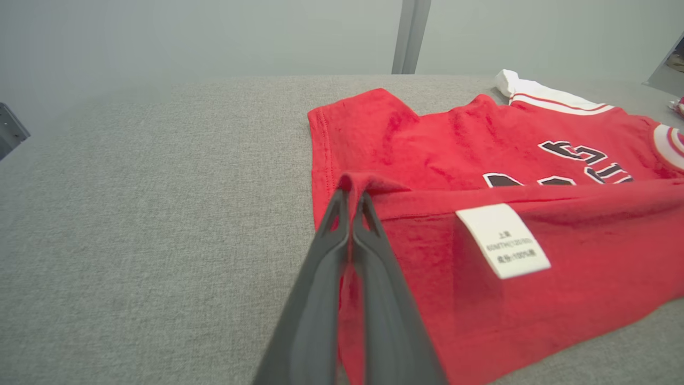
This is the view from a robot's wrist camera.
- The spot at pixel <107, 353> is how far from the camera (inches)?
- 5in
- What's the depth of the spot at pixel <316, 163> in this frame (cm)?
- 22cm
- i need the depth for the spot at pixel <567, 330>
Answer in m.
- 0.14m
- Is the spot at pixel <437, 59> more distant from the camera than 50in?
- no
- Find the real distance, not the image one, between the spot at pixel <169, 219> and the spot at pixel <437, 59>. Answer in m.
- 0.77m
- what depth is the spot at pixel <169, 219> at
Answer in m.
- 0.18m
